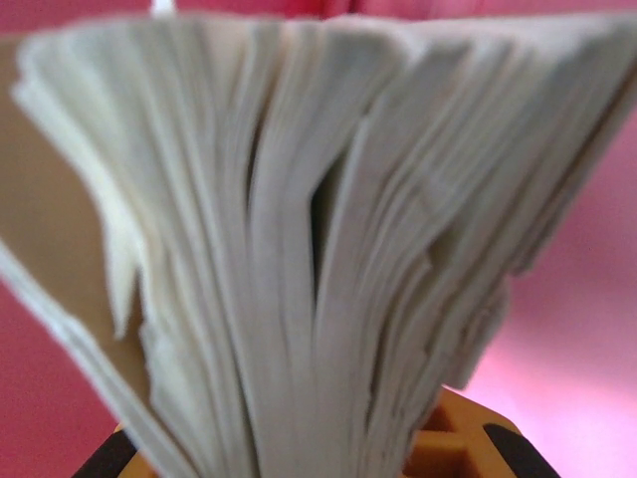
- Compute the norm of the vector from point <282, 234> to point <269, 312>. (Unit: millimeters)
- Somewhere around 11 mm.
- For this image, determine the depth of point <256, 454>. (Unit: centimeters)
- I'd say 5.8 cm.
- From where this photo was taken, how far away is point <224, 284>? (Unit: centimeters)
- It's about 5.2 cm away.
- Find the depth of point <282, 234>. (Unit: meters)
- Around 0.052 m.
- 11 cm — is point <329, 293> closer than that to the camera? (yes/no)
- yes
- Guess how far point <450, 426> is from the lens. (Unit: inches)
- Depth: 2.5 in.
